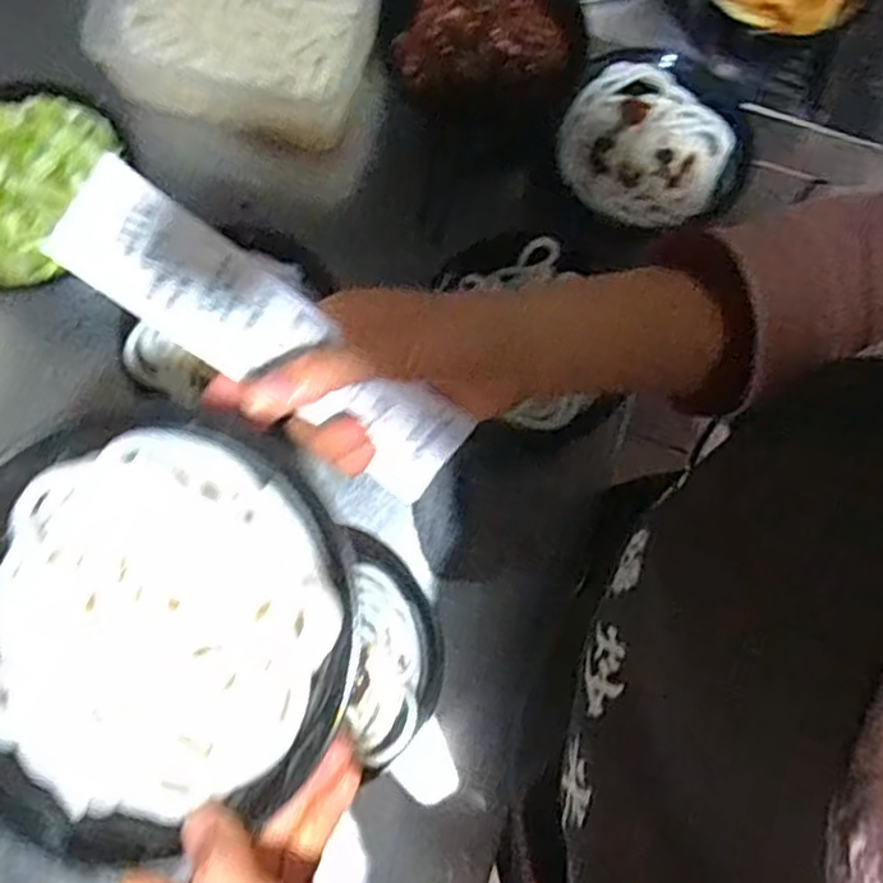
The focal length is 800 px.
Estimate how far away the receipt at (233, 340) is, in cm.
37.6
